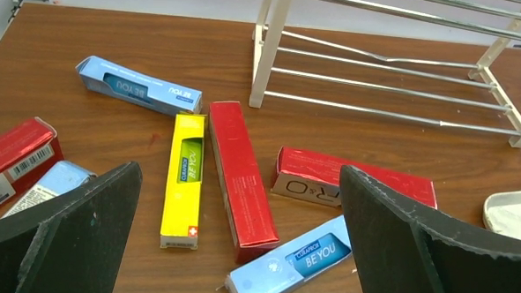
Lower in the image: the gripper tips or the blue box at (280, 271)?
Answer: the blue box at (280, 271)
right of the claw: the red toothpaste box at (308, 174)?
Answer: yes
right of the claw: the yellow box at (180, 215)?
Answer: no
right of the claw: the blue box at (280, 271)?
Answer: yes
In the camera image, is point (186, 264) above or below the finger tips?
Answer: below
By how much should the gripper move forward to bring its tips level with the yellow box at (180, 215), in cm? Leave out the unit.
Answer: 7
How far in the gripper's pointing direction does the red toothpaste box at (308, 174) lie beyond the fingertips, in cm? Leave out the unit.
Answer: 13
